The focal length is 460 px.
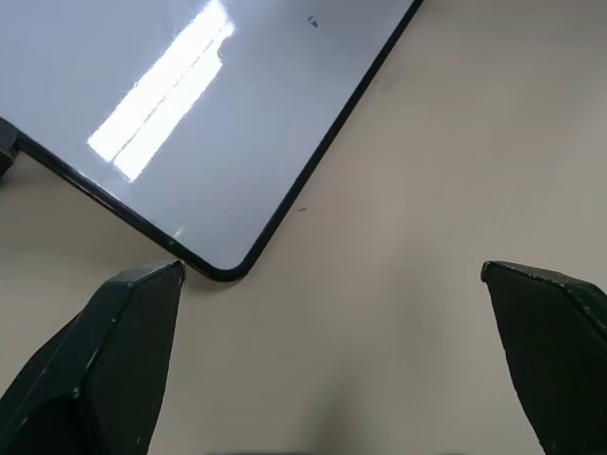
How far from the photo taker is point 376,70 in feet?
0.664

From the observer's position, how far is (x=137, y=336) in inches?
2.87

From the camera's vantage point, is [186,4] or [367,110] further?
[367,110]

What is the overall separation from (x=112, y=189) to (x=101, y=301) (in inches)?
3.29

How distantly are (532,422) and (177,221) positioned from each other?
0.117 meters

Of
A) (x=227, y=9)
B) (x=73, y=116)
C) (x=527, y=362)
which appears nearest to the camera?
(x=527, y=362)

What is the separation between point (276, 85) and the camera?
0.175 metres

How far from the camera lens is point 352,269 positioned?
176 mm

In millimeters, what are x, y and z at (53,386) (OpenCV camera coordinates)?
(-33, 21, 58)

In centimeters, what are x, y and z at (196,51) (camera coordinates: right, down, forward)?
(-3.9, -6.4, 16.3)

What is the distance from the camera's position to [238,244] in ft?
0.525

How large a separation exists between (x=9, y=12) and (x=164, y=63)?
0.156 feet

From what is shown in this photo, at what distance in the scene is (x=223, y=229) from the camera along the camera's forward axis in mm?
159

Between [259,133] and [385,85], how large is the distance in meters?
0.084

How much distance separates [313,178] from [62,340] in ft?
0.482

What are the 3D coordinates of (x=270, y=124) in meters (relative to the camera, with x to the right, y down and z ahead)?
(-0.012, -0.039, 0.172)

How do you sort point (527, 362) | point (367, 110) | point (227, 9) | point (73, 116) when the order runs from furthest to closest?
point (367, 110) > point (227, 9) > point (73, 116) > point (527, 362)

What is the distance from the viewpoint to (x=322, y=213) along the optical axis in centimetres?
19.2

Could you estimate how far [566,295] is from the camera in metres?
0.074

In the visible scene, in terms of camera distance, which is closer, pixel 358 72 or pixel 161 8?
pixel 161 8

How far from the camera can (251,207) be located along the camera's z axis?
0.538 feet

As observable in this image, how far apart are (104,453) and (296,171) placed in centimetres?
12.6

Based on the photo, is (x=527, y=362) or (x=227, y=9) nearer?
(x=527, y=362)
